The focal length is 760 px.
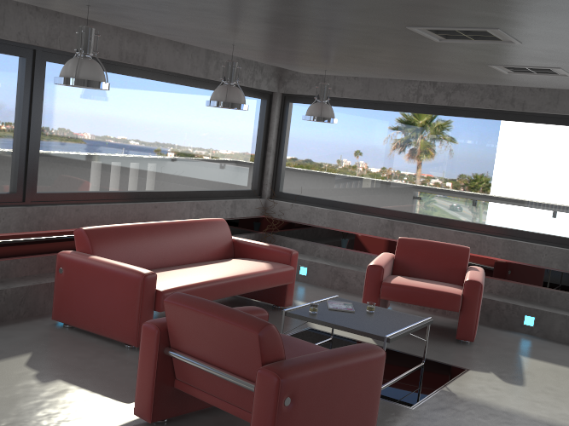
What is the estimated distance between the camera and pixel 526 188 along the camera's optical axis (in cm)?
908

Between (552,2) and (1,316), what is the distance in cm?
509

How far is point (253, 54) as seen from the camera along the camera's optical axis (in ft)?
24.2

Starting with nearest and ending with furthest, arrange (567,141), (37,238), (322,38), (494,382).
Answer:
(322,38) → (494,382) → (37,238) → (567,141)

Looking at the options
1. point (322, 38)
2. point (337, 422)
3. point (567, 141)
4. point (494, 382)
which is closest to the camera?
point (337, 422)

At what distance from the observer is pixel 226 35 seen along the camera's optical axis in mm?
6098

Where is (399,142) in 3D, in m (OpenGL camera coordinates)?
(1.48, 0.90, -9.86)

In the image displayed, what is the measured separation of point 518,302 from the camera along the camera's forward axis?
8.73 meters

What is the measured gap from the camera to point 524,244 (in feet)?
29.3

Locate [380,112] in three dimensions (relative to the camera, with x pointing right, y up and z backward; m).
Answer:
(1.24, 1.32, -9.98)

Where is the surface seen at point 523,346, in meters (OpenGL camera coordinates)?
(2.47, -1.39, -7.98)

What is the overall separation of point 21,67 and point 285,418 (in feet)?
14.6

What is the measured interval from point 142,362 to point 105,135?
384cm

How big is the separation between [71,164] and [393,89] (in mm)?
4244

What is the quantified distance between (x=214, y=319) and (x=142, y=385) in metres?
0.79

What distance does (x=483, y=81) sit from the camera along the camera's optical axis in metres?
7.72

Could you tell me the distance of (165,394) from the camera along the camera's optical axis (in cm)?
470

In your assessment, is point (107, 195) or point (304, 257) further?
point (304, 257)

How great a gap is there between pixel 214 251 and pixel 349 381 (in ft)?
13.0

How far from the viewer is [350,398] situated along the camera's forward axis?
14.6ft

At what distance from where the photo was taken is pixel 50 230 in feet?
23.9

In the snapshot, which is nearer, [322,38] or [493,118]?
[322,38]

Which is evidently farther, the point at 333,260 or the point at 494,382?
the point at 333,260
